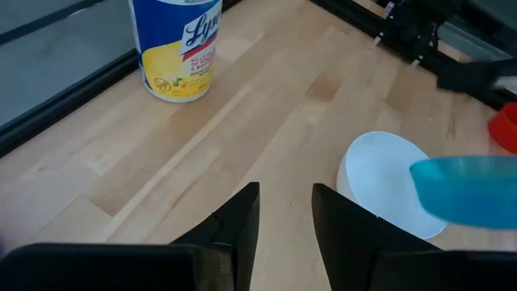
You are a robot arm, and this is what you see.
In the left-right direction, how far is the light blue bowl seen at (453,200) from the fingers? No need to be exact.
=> Right by 7 in
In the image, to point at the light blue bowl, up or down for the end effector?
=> Down
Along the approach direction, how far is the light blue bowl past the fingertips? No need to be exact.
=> 5 in
